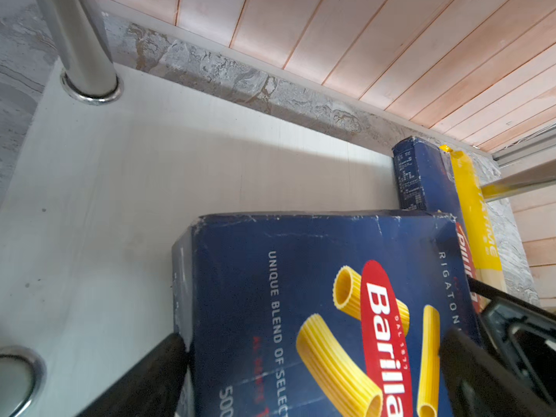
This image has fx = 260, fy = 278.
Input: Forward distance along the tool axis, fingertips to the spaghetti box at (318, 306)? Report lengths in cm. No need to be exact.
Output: That'd be 3 centimeters.
